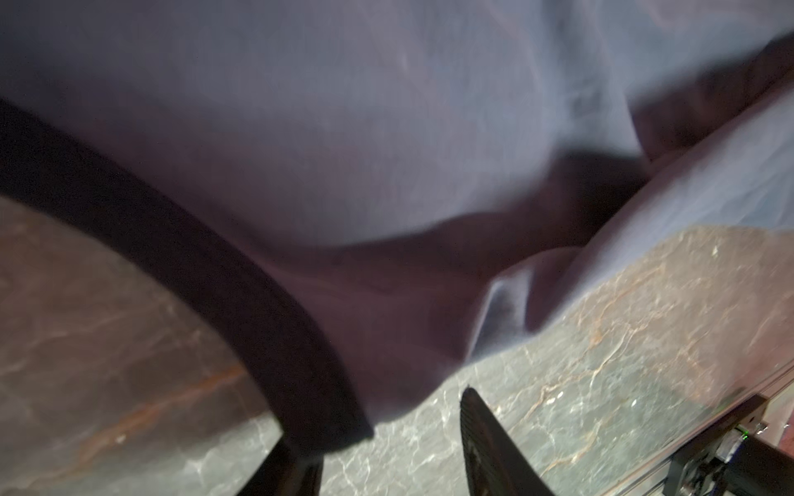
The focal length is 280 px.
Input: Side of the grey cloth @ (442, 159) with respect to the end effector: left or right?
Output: To line up with the grey cloth @ (442, 159), the gripper must shift right.
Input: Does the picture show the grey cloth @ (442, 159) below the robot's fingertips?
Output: No.
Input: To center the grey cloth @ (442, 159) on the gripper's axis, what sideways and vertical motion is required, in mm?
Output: The alignment correction needed for the grey cloth @ (442, 159) in the gripper's own frame is 16 millimeters to the right and 70 millimeters up.
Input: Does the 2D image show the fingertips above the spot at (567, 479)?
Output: Yes.
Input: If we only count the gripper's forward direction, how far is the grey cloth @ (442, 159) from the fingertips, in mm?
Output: The along-axis distance from the fingertips to the grey cloth @ (442, 159) works out to 34 millimeters.
